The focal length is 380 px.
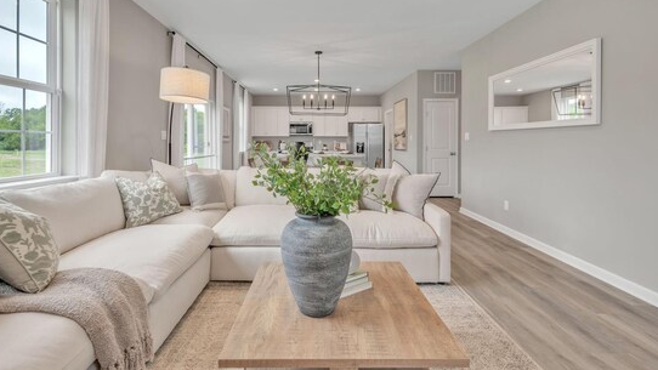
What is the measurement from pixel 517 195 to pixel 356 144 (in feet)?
20.1

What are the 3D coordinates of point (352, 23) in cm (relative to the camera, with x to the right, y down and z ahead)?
(28, -192, 454)

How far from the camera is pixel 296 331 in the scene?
1291mm

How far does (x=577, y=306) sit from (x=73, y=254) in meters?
3.05

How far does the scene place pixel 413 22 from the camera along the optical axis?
4.51 metres

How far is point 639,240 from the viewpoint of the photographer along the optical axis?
9.17ft

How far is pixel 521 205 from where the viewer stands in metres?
4.28

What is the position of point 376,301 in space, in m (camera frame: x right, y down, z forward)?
(0.19, 0.48, 1.57)

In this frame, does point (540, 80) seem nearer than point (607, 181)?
No

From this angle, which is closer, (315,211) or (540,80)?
(315,211)

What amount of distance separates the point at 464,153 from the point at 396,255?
3.53m

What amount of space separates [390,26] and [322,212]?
3868 mm

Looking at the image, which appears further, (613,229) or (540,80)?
(540,80)

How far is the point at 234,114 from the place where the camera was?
8.32 meters

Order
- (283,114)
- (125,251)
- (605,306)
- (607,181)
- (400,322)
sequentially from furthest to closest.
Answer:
(283,114) > (607,181) > (605,306) > (125,251) > (400,322)

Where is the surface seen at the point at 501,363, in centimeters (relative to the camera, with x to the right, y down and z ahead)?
(82, 85, 186)

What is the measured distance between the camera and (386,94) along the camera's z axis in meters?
9.92

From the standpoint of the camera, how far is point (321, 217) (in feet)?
4.64

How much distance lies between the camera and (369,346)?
121 centimetres

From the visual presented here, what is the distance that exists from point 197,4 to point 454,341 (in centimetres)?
398

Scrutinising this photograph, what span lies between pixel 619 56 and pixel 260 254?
3081 millimetres

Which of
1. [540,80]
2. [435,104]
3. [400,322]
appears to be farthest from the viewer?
[435,104]

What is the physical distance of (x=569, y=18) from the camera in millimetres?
3498
